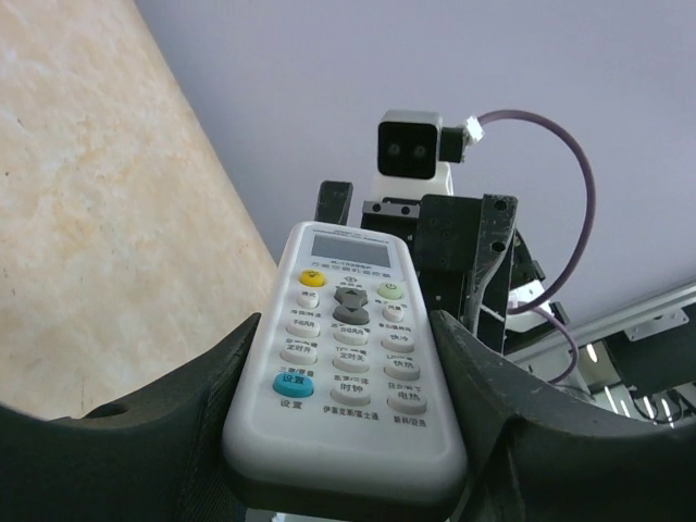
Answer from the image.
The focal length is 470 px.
Question: What's the camera depth reading for pixel (x=75, y=446)?
Answer: Its depth is about 45 mm.

Question: Say how far pixel (x=75, y=446) is from pixel (x=115, y=277).
Answer: I'd say 399 mm.

Question: Would pixel (x=115, y=277) be farther from the viewpoint than pixel (x=89, y=32)?
Answer: no

Question: Quick one: depth of pixel (x=268, y=440)?
Answer: I'd estimate 87 mm.

Question: Camera distance of pixel (x=345, y=241)?
Answer: It's roughly 172 mm from the lens.

Question: Does pixel (x=241, y=161) lie beyond 500 mm of the camera?
Answer: yes

Question: More than 40 mm between the camera and pixel (x=263, y=447)?
Answer: yes

Question: Estimate how far pixel (x=345, y=241) lies from pixel (x=241, y=161) in the physical scene.
Answer: roughly 664 mm

